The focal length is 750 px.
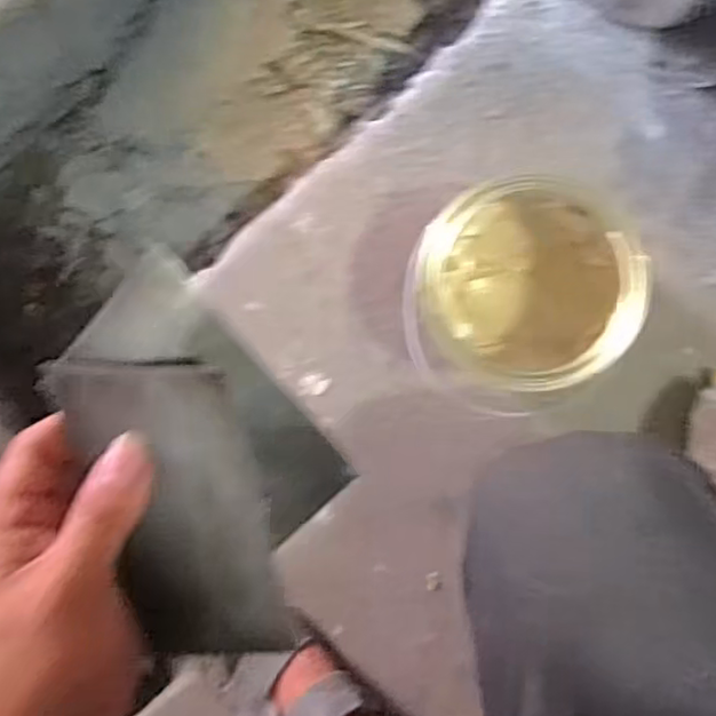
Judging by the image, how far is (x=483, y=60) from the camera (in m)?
0.704

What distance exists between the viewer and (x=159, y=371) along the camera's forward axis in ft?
0.938

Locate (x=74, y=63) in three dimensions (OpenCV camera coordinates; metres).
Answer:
(-0.363, -0.377, 0.955)

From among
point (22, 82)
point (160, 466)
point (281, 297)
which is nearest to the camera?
point (160, 466)

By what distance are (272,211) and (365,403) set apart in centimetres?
21.4

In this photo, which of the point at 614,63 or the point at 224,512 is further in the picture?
the point at 614,63

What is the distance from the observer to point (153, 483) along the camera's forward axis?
0.294 meters

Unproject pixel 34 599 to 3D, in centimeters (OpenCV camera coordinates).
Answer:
(-11.4, 8.5, 26.4)

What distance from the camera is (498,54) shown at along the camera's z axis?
699 millimetres

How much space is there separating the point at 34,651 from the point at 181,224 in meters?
0.799

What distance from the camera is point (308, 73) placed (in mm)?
962

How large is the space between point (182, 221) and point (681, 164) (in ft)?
2.048

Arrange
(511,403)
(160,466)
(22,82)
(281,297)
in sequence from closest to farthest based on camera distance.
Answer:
(160,466) < (511,403) < (281,297) < (22,82)

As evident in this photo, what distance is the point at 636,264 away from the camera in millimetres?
529

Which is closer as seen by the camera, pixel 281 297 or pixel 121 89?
pixel 281 297

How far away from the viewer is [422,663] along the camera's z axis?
0.710 meters

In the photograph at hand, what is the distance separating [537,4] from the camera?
27.30 inches

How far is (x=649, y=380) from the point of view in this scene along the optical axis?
0.692 meters

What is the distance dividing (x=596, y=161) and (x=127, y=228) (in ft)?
2.096

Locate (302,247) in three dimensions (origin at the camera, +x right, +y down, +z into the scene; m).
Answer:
(-0.055, -0.110, 0.742)

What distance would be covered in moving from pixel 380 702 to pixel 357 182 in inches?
19.66

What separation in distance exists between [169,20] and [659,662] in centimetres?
94.0

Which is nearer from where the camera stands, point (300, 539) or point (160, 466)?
point (160, 466)
